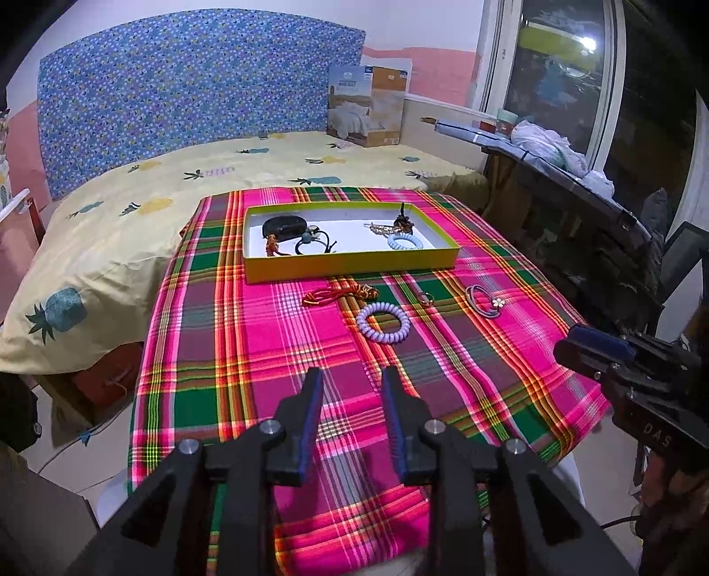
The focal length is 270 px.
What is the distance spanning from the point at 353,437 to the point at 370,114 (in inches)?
62.19

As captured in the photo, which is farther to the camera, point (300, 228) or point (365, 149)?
point (365, 149)

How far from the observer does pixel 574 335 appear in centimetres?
15.0

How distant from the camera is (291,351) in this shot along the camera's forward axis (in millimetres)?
233

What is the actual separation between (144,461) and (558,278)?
96.9cm

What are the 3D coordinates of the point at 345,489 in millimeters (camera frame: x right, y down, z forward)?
(-3, 122, 150)

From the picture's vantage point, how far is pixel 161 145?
3.102ft

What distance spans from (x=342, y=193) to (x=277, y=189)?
135mm

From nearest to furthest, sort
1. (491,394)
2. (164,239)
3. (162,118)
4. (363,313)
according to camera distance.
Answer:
(491,394)
(363,313)
(164,239)
(162,118)

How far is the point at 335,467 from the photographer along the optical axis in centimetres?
16.2

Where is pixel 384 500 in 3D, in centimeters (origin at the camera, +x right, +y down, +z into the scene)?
(2.2, 13.0, 14.6)

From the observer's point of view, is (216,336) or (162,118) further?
(162,118)

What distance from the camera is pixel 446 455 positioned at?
64 millimetres

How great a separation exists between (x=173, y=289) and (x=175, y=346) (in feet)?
0.292

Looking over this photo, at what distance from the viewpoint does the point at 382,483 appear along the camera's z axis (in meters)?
0.155

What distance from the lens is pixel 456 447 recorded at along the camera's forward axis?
0.067 meters

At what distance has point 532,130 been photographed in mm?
600

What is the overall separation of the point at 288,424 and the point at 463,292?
0.996ft

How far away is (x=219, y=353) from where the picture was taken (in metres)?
0.217

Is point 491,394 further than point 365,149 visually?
No

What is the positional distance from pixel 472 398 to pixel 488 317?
4.81 inches

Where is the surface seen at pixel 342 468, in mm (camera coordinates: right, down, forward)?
(-6, 111, 162)

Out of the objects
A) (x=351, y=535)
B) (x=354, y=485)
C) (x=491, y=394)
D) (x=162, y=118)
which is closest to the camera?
(x=351, y=535)
